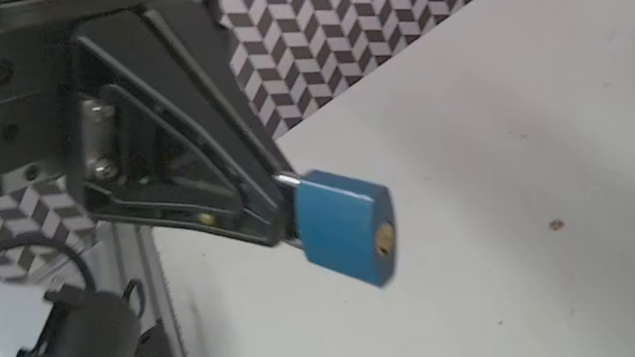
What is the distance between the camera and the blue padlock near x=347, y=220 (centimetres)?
About 14.2 centimetres.
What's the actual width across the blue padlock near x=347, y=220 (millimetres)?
About 25 millimetres.
